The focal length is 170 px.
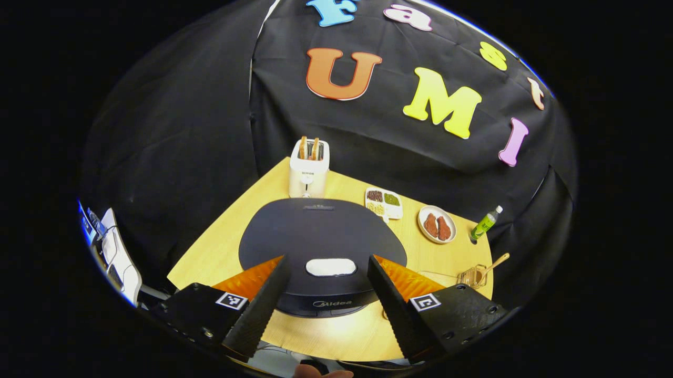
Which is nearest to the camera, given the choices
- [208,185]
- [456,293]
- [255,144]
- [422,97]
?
[456,293]

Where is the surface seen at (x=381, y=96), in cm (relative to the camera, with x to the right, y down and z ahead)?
(19.0, -43.4, 56.3)

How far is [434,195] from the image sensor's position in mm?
745

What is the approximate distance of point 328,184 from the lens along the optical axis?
630mm

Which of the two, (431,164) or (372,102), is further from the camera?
(431,164)

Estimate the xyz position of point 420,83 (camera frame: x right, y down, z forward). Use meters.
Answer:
(0.346, -0.494, 0.476)

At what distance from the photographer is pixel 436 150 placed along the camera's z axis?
2.073ft

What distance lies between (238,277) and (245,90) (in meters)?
0.82

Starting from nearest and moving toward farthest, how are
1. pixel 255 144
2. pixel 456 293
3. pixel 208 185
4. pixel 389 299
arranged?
pixel 456 293 < pixel 389 299 < pixel 208 185 < pixel 255 144

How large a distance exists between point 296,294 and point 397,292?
0.10 metres

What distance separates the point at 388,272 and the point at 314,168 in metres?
0.37

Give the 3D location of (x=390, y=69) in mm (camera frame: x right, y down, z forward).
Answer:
(223, -551, 473)

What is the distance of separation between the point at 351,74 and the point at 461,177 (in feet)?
2.36

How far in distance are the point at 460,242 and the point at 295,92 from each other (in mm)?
987

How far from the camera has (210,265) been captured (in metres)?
0.29

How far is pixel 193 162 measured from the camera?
0.53 metres

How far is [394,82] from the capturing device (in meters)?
0.51

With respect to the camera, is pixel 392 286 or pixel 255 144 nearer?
pixel 392 286

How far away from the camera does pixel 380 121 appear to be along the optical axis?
2.070 ft

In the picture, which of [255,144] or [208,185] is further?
[255,144]

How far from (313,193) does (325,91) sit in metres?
0.49

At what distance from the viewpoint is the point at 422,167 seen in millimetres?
691

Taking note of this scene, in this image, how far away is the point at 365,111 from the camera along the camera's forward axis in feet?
2.03
